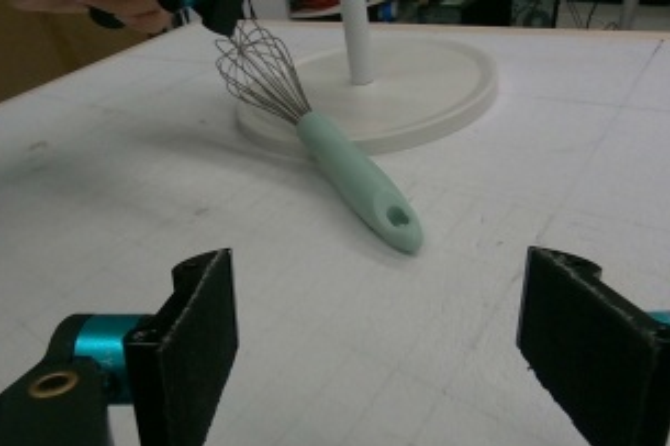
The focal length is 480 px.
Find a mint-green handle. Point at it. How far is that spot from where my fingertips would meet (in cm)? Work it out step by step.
Where the fingertips would meet: at (366, 290), depth ≈ 11.2 cm
Mint-green handle: at (372, 196), depth ≈ 24.4 cm
Forward = object depth - fingertip depth = 24.4 - 11.2 = 13.2 cm
Right of the fingertips ≈ 1.3 cm
Down from the fingertips ≈ -4.0 cm
Straight-line distance = √(forward² + right² + down²) = √(13.2² + 1.3² + (-4.0)²) = 13.9 cm
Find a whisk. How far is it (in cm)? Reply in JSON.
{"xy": [253, 62], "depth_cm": 49.9}
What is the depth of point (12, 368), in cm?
22.2
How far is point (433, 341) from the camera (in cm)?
19.3
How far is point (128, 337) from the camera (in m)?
0.071
